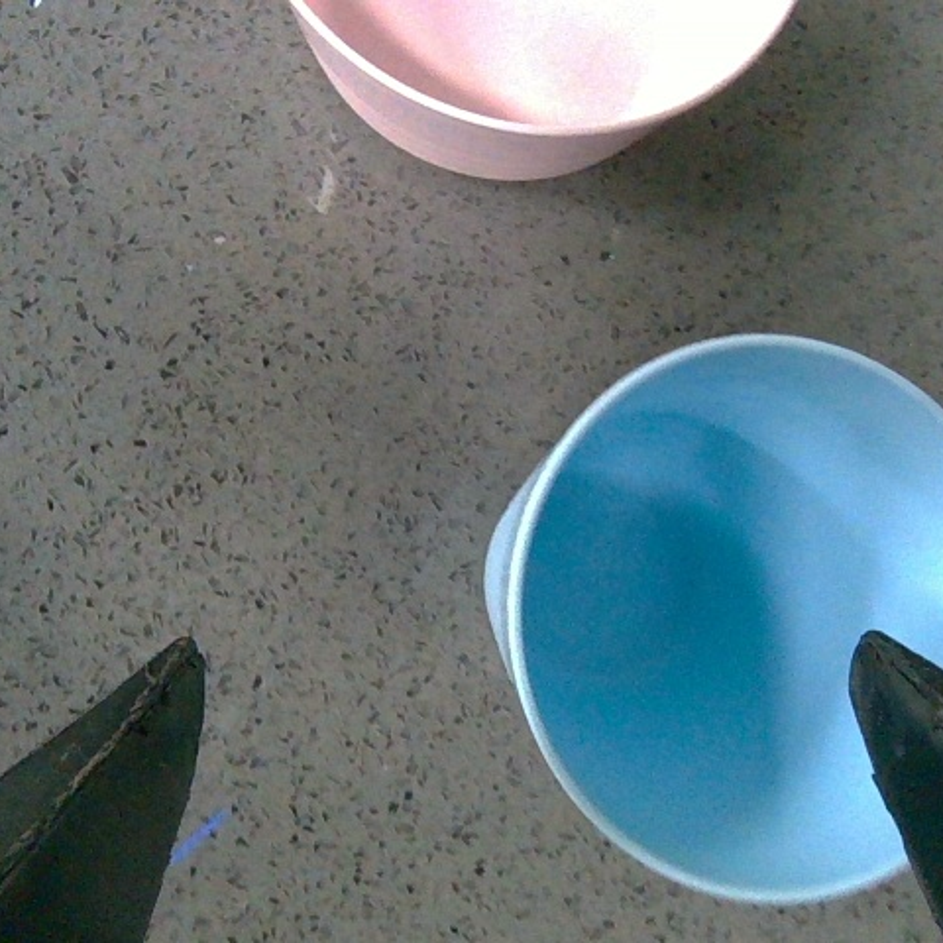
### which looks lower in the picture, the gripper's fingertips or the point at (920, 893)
the point at (920, 893)

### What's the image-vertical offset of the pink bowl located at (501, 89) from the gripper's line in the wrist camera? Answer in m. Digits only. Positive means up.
0.057

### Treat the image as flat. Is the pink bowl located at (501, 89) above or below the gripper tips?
above

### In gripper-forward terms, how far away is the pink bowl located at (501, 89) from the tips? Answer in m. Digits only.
0.138

